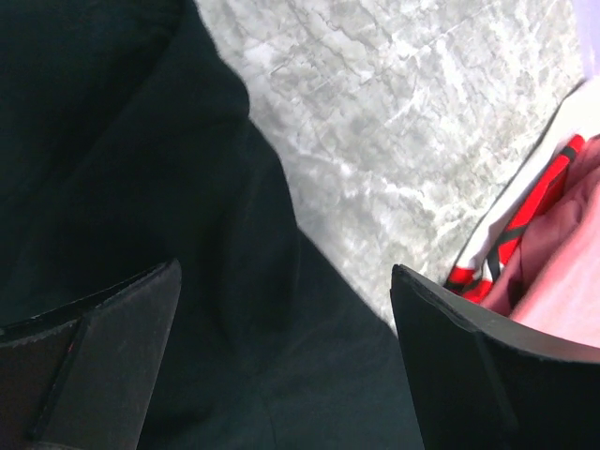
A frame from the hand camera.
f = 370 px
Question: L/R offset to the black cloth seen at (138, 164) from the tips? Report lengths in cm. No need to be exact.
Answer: Approximately 5 centimeters to the left.

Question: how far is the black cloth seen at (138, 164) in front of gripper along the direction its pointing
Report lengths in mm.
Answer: The black cloth seen at (138, 164) is 24 millimeters ahead.

